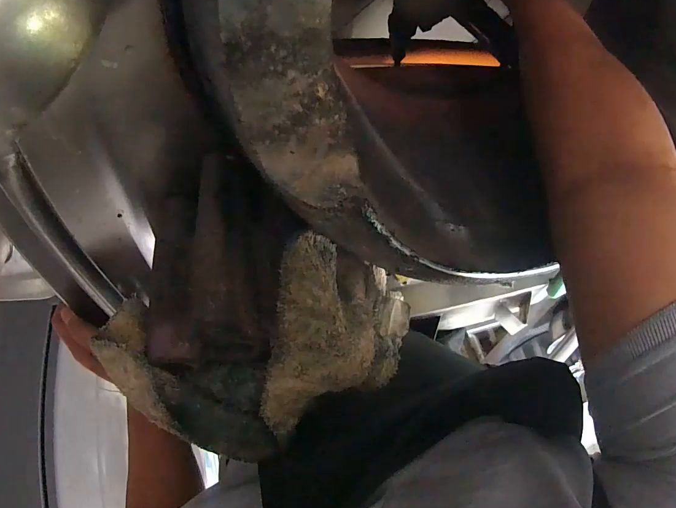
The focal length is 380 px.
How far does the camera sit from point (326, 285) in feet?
0.687

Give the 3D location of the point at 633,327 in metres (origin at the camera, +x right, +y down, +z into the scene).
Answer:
(0.144, 0.041, 0.142)

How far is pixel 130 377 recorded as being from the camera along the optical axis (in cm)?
18.1

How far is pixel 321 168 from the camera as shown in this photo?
0.507ft

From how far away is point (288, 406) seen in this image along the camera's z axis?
0.696 feet

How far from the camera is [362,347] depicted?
20.8 centimetres

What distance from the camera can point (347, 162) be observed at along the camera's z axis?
6.17 inches

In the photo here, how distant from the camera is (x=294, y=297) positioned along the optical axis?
19.0cm

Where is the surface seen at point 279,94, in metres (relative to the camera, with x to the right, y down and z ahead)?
(-0.022, -0.057, 0.127)

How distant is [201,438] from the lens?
7.67 inches

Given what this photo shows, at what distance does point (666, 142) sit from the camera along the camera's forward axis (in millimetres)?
163
